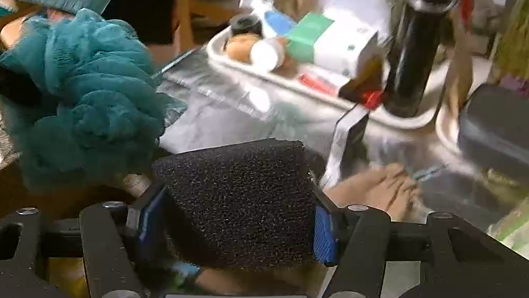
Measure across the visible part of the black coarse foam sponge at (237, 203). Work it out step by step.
Real span ≈ 4.2 cm
Edges: (228, 146), (248, 268)
Span in the image = √((248 − 228)² + (268 − 146)²) = 124 px
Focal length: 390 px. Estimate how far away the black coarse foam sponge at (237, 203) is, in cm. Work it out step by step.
Depth = focal length × real span ÷ span in the image = 390 × 4.2 ÷ 124 = 13.2 cm
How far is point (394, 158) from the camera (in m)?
0.53
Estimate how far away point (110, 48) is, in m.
0.25
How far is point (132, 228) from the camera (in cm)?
9.2
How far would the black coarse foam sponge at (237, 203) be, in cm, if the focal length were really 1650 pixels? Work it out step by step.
Depth = focal length × real span ÷ span in the image = 1650 × 4.2 ÷ 124 = 55.9 cm
